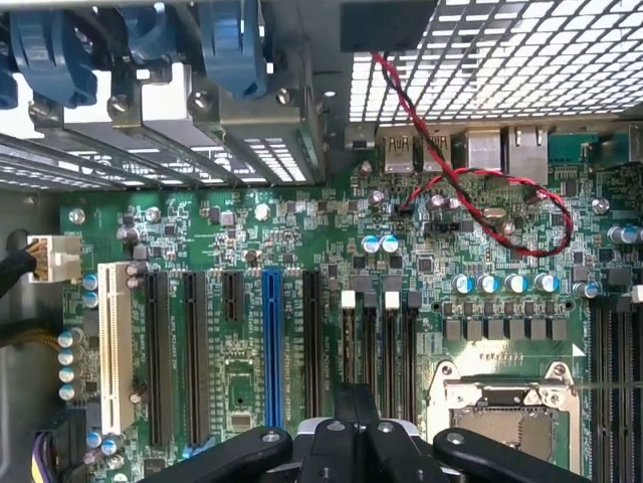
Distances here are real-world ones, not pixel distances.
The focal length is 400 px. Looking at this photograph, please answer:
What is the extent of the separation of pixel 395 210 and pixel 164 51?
127mm

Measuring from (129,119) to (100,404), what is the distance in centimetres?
17.3

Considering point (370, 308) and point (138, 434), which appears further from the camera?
point (138, 434)

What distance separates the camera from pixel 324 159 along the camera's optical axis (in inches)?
6.88

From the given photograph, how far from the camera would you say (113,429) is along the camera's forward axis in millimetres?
196

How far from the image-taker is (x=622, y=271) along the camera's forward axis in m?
0.192

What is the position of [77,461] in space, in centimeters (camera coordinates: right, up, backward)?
(-12.6, -11.1, -20.2)

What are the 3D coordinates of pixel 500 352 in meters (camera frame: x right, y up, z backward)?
(0.092, -0.054, -0.201)

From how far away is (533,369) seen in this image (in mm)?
201

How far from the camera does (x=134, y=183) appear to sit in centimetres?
19.5

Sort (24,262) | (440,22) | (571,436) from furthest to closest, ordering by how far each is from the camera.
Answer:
(571,436) > (24,262) > (440,22)

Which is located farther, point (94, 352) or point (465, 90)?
point (94, 352)

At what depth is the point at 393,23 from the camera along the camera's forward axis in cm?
6.6

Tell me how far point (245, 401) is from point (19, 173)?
0.147 metres

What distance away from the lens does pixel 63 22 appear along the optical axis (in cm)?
8.3

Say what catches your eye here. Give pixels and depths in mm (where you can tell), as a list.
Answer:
- red-black wire (471,197)
- CPU socket (501,417): 200 mm

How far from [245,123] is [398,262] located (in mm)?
128

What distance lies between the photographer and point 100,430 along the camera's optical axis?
0.678ft
